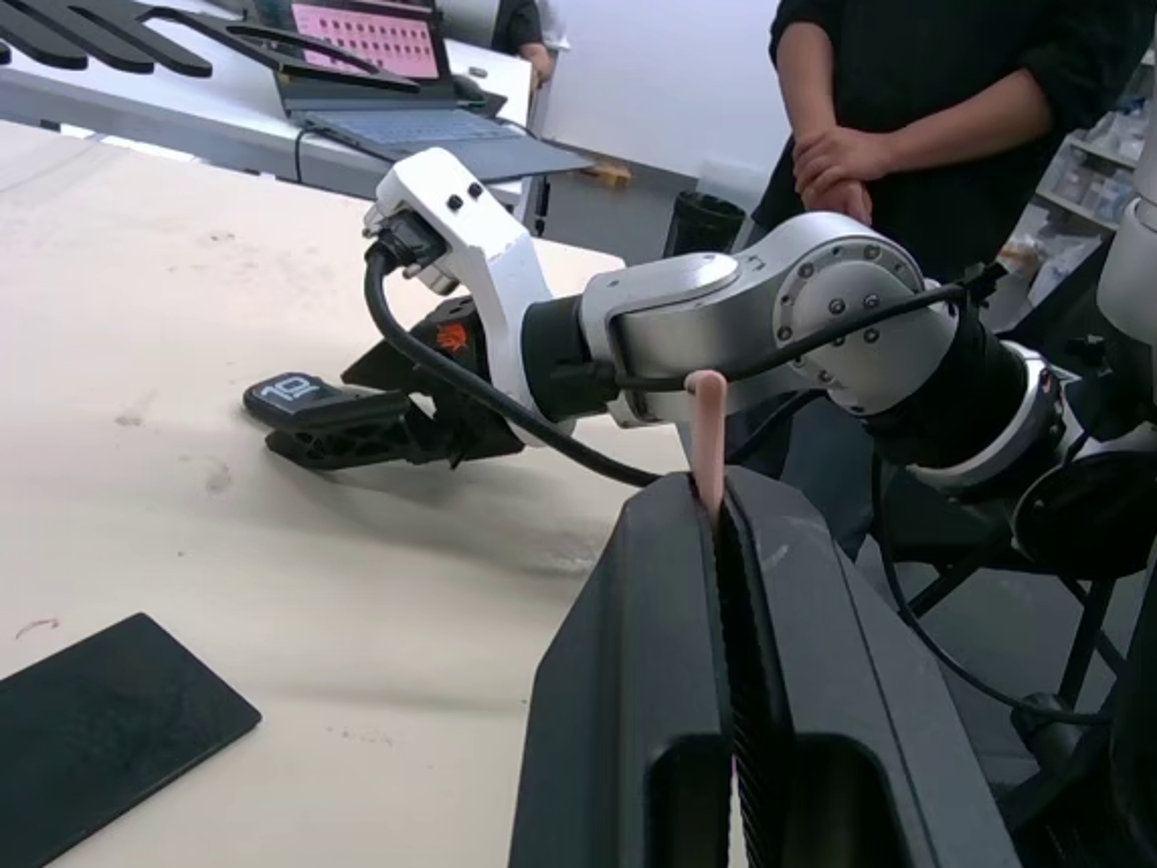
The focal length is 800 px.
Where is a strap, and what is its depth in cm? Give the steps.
Pixel: (706, 436)
Edges: (706, 371), (706, 512)
Size in the image = 512 - 371 = 141 px
Physical size ≈ 1.5 cm
Distance = focal length · physical size / size in the image = 800 · 1.5 / 141 = 8.5 cm
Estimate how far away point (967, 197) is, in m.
0.93
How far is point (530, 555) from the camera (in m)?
0.32
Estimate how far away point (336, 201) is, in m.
0.60
